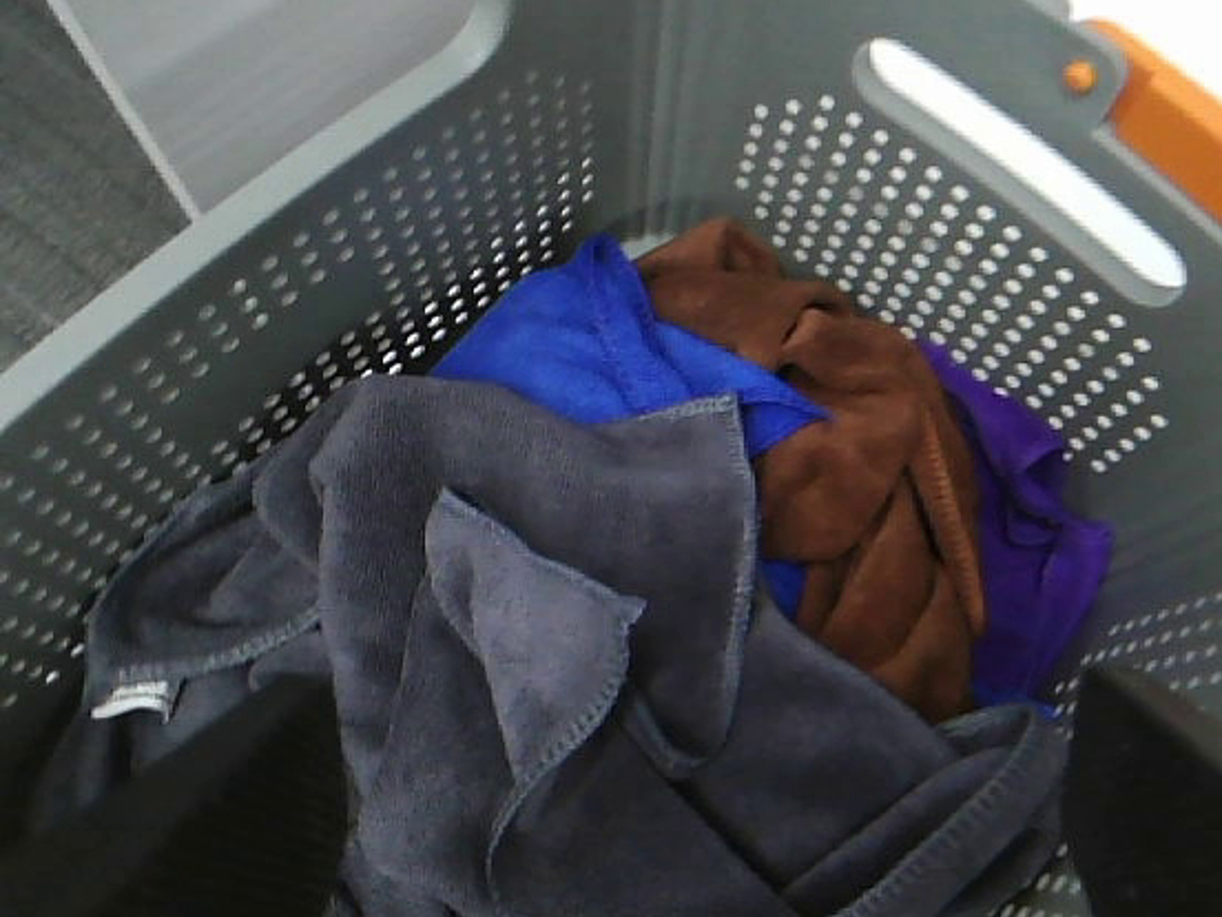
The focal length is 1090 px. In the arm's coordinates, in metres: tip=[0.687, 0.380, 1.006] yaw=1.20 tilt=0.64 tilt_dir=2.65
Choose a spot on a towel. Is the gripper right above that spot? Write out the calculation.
Towel: pixel (601, 712)
Going straight down, the gripper lands at: (625, 763)
Gap right in the picture ≈ -0.008 m
Gap up in the picture ≈ 0.011 m
Picture right, in the arm's axes = (cos(yaw), sin(yaw)) = (cos(1.20), sin(1.20)) = (0.362, 0.932)
Picture up, in the arm's axes = (-sin(yaw), cos(yaw)) = (-0.932, 0.362)
Move = gap right × picture right + gap up × picture up = -0.008 × (0.362, 0.932) + 0.011 × (-0.932, 0.362) = (-0.013, -0.003) m
Target = tip + move = (0.687, 0.380) + (-0.013, -0.003) = (0.674, 0.377) m
Distance to move = √((-0.013)² + (-0.003)²) = 0.013 m
Lined up (within 0.02 m)? 0.013 < 0.02, so yes
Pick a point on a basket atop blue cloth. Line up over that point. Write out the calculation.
Basket atop blue cloth: pixel (576, 346)
Going straight down, the gripper lands at: (625, 763)
Gap right in the picture ≈ -0.020 m
Gap up in the picture ≈ 0.131 m
Picture right, in the arm's axes = (cos(yaw), sin(yaw)) = (cos(1.20), sin(1.20)) = (0.362, 0.932)
Picture up, in the arm's axes = (-sin(yaw), cos(yaw)) = (-0.932, 0.362)
Move = gap right × picture right + gap up × picture up = -0.020 × (0.362, 0.932) + 0.131 × (-0.932, 0.362) = (-0.129, 0.029) m
Target = tip + move = (0.687, 0.380) + (-0.129, 0.029) = (0.558, 0.409) m
Distance to move = √((-0.129)² + 0.029²) = 0.132 m
Lined up before the move (within 0.02 m)? 0.132 ≥ 0.02, so no
